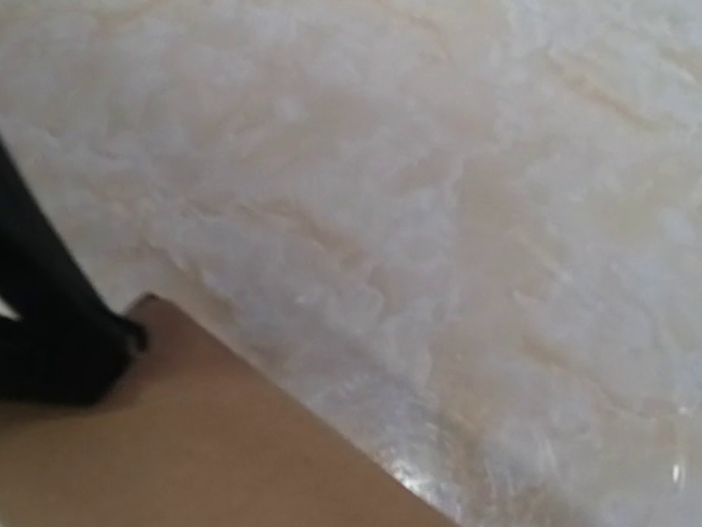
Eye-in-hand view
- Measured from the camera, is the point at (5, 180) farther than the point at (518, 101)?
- nope
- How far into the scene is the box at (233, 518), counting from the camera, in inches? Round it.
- roughly 5 inches
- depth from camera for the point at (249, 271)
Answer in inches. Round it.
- roughly 12 inches
